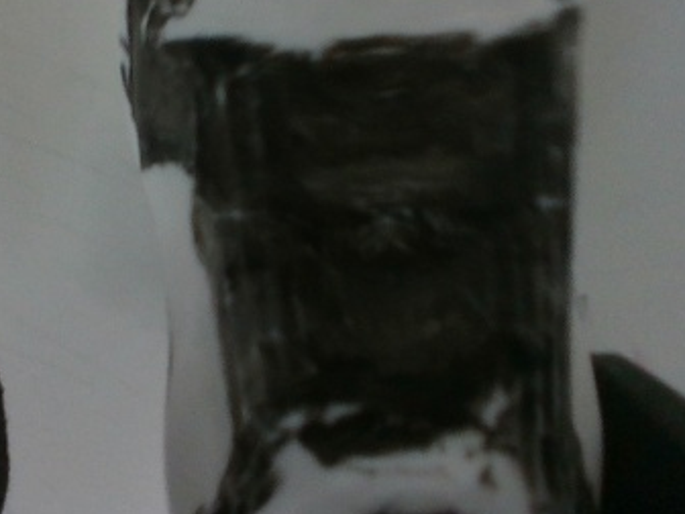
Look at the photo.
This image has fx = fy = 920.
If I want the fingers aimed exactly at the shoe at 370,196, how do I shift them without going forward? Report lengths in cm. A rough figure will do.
1 cm right, then 4 cm up.
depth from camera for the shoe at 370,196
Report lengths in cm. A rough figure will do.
About 8 cm.
